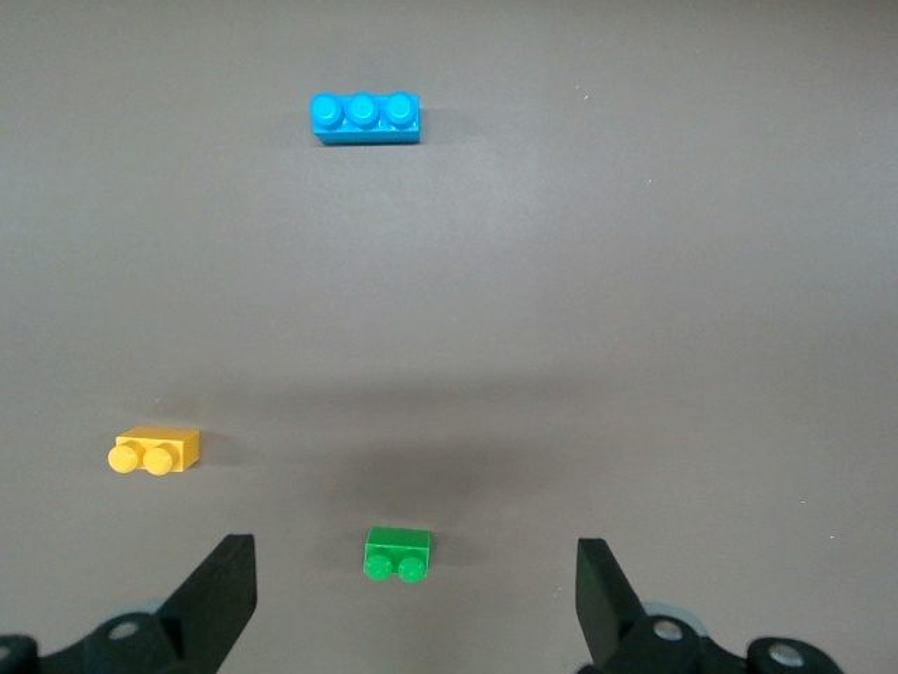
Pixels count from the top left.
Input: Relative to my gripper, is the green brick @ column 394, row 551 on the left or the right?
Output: Left.
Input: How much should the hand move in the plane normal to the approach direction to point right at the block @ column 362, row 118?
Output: Left: 6.7 cm, up: 22.6 cm.
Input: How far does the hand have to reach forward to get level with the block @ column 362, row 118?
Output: ~31.7 cm.
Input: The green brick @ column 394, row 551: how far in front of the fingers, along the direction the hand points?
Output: ~35.2 cm.
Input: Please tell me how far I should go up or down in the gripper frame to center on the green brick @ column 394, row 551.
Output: Down: 17.2 cm.
